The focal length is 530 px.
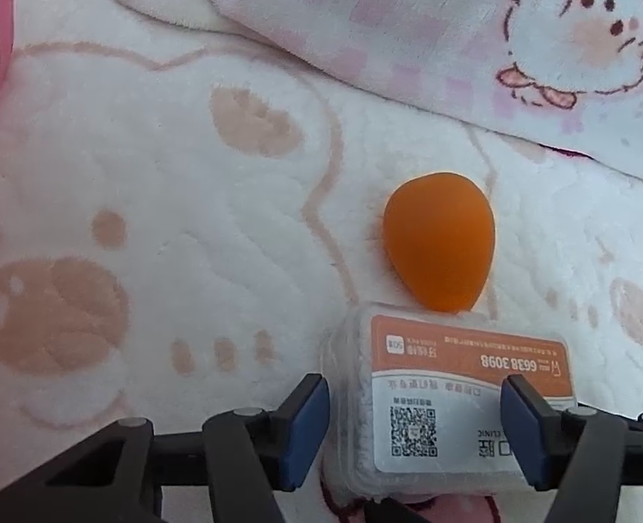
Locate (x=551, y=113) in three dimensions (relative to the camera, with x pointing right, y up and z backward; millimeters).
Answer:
(116, 77, -246)

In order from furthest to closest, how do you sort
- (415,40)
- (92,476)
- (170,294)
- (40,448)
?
(415,40), (170,294), (40,448), (92,476)

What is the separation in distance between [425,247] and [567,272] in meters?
0.10

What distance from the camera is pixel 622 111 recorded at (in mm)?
247

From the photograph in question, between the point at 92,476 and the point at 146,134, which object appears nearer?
the point at 92,476

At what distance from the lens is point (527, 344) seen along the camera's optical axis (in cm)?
15.4

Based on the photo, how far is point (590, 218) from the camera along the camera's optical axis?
0.26 meters

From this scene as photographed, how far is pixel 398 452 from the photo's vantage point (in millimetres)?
131

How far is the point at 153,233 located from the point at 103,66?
72 mm

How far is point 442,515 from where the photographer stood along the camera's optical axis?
158mm

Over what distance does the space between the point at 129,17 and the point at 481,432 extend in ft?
0.67

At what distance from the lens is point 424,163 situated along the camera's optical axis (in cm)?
22.4

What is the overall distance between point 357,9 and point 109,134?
4.29 inches

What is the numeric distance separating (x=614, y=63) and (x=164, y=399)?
258 millimetres

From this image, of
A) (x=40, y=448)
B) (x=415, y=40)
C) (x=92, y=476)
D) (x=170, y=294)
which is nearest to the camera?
(x=92, y=476)

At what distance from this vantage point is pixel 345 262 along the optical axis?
7.54 inches

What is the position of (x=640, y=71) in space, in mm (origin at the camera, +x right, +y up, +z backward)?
(168, 105, -234)

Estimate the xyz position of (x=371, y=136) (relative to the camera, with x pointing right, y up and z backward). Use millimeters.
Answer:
(20, 53, -219)

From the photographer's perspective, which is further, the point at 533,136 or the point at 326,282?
the point at 533,136

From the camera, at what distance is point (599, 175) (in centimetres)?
27.5

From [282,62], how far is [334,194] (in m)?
0.07

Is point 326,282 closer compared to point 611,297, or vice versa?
point 326,282

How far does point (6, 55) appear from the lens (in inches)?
6.09
